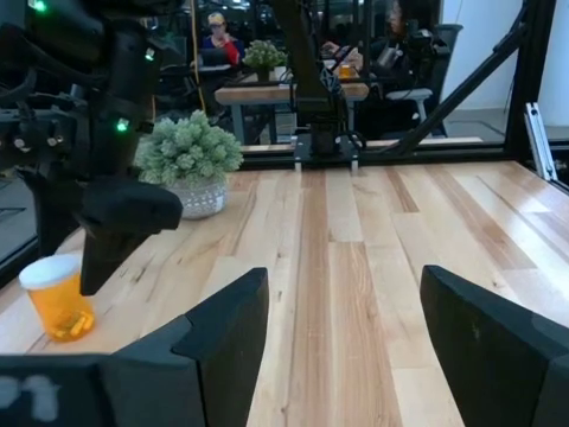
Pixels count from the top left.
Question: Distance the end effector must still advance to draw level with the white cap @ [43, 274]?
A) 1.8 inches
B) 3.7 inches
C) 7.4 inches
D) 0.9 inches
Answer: C)

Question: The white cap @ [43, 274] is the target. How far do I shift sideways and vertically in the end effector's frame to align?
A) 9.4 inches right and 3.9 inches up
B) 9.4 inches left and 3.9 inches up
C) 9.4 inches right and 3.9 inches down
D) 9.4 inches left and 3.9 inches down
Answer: D)

